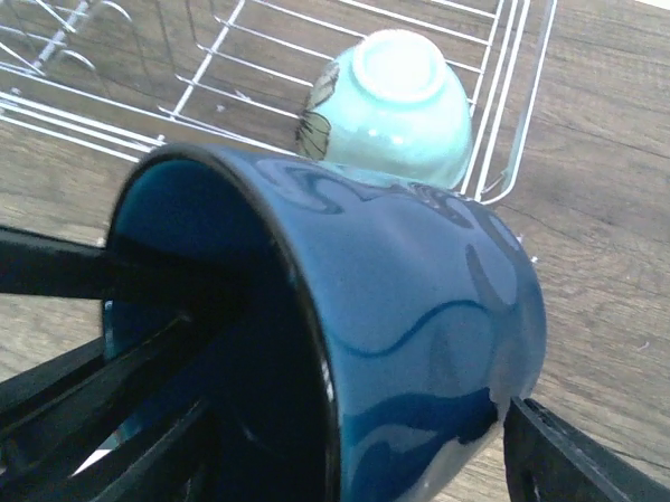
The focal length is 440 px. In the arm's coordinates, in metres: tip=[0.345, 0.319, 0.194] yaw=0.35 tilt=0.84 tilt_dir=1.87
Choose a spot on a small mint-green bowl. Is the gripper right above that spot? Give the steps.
Small mint-green bowl: pixel (386, 111)
Where the gripper would land: (363, 425)
Offset right in the picture ≈ 0.017 m
Offset up in the picture ≈ 0.166 m
Picture right, in the arm's axes = (cos(yaw), sin(yaw)) = (cos(0.35), sin(0.35)) = (0.939, 0.343)
Picture up, in the arm's axes = (-sin(yaw), cos(yaw)) = (-0.343, 0.939)
Move = offset right × picture right + offset up × picture up = 0.017 × (0.939, 0.343) + 0.166 × (-0.343, 0.939) = (-0.041, 0.162) m
Target = tip + move = (0.345, 0.319) + (-0.041, 0.162) = (0.304, 0.481) m
Distance to move = √((-0.041)² + 0.162²) = 0.167 m
Lined up (within 0.02 m)? 0.167 ≥ 0.02, so no
